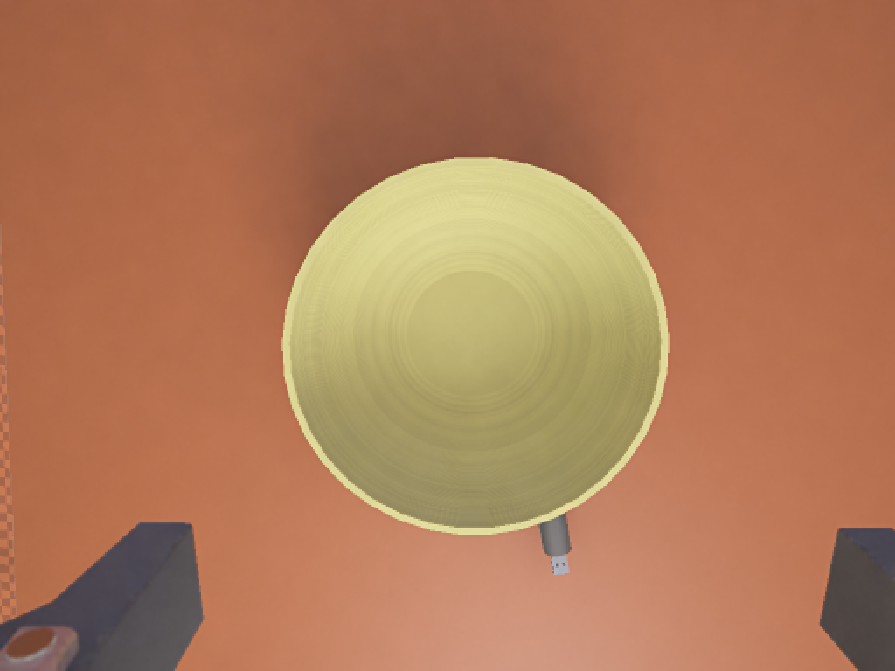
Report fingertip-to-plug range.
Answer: 0.219 meters
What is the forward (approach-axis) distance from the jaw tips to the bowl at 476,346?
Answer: 0.196 meters
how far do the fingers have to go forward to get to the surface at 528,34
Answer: 0.210 meters
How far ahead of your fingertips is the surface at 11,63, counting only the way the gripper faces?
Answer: 0.210 meters
